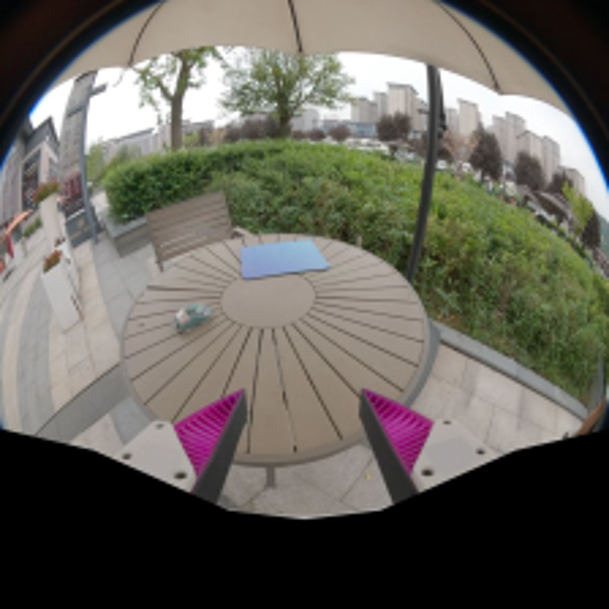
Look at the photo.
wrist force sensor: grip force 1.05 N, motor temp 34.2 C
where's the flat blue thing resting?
on the round table

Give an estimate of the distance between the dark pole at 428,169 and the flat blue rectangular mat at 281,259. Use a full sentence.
As the crow flies, the dark pole at 428,169 to the flat blue rectangular mat at 281,259 is 74.2 cm.

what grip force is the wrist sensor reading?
1.05 N

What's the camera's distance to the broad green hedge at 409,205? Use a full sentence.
The distance from the camera to the broad green hedge at 409,205 is 157.3 cm.

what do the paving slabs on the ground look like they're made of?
They look like stone or concrete.

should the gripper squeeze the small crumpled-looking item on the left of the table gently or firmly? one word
gently

